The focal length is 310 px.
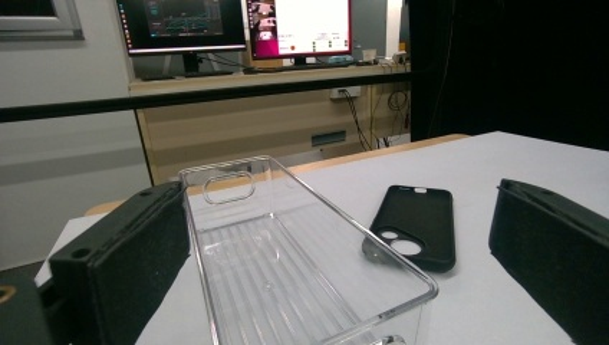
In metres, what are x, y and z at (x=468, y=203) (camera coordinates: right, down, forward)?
(0.201, 0.038, 0.381)

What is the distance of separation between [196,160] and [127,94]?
1.292ft

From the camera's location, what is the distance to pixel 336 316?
223mm

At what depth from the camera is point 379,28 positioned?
11.503ft

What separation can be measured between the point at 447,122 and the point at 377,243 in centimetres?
151.8

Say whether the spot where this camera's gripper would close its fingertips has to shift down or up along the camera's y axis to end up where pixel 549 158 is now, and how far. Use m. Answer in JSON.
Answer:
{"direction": "up", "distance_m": 0.029}

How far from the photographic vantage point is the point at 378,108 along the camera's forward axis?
176.2 cm

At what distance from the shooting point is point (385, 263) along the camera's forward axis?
0.18 m

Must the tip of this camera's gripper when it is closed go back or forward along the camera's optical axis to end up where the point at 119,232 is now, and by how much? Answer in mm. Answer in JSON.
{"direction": "back", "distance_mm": 50}

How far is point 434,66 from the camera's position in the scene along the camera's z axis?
1440 mm

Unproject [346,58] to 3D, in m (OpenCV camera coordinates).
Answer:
(0.262, -0.718, 1.959)

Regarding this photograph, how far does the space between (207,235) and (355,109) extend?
147.5 centimetres

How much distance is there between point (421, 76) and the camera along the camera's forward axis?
1.43 metres

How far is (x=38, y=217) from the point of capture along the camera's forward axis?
48.42 inches

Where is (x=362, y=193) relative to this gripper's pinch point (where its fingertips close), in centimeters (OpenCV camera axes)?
(6.9, 2.1, 31.2)

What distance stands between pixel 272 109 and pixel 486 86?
1011mm

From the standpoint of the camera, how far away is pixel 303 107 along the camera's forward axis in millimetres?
1588

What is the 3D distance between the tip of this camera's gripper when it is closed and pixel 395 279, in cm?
8.7

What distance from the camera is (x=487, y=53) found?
1412mm

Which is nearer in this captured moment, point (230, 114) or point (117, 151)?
point (117, 151)

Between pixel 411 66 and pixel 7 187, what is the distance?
1743 millimetres

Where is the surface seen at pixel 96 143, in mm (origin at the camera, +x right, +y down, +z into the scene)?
(-836, -117, 1241)

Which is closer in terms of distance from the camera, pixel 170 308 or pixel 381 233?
pixel 170 308

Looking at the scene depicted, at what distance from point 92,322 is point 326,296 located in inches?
8.16

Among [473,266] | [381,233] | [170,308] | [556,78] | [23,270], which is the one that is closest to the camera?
[170,308]

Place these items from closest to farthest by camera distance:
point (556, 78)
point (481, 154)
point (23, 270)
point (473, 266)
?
point (473, 266) < point (481, 154) < point (556, 78) < point (23, 270)

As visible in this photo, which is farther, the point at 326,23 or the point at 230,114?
the point at 326,23
